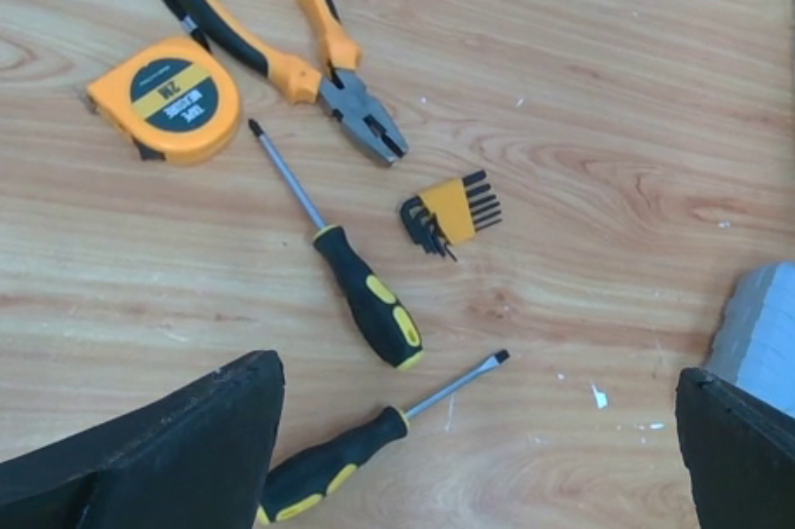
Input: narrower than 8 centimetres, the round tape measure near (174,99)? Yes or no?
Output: yes
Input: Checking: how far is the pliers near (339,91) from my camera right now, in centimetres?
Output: I'd estimate 37.2 centimetres.
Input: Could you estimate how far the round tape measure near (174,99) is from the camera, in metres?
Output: It's about 0.336 metres away.
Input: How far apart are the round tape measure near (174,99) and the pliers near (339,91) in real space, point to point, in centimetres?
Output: roughly 8.5 centimetres
